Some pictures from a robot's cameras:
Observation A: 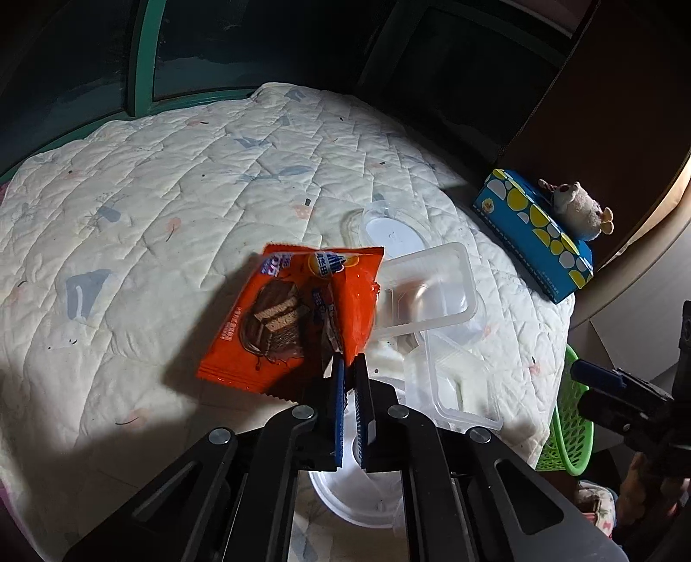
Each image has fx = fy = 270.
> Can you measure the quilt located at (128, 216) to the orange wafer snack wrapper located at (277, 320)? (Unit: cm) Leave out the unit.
18.6
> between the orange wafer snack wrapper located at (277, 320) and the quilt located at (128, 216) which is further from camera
quilt
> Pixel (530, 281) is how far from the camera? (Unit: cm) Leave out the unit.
33.0
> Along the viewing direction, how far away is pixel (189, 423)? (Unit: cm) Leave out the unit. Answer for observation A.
11.9
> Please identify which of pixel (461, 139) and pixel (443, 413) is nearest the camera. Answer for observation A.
pixel (443, 413)
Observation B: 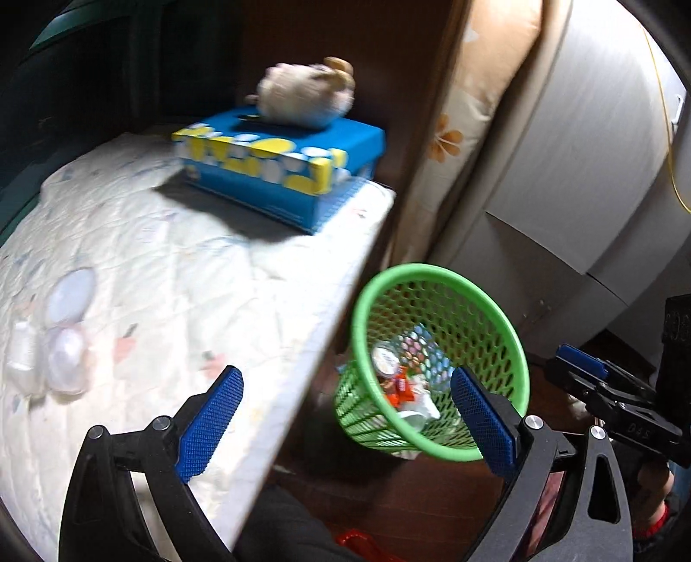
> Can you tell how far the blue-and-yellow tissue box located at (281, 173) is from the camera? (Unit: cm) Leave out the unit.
21.6
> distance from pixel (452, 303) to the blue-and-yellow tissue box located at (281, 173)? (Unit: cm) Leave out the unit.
32.0
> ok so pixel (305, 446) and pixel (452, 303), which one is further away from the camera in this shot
pixel (305, 446)
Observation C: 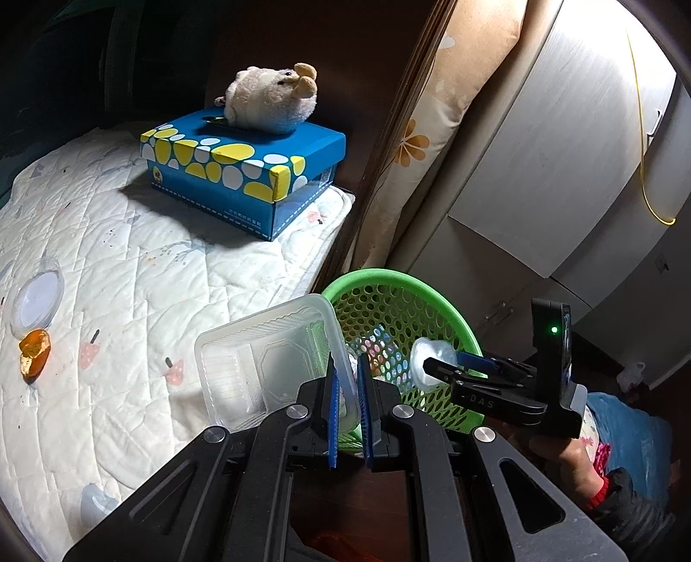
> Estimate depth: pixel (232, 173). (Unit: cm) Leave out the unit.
20.8
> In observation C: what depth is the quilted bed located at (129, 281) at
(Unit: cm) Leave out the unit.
19.2
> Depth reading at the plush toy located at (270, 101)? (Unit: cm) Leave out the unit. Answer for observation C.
19.9
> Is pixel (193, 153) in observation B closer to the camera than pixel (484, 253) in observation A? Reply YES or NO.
YES
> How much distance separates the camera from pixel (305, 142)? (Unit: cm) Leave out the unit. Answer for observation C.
24.7
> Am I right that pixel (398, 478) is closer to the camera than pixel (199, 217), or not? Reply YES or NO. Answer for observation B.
NO
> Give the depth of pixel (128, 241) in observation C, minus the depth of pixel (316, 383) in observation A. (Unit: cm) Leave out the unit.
12.0
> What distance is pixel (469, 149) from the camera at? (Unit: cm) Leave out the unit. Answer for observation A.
55.9
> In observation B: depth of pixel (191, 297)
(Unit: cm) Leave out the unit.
20.6
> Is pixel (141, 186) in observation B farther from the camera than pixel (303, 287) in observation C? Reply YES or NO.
YES
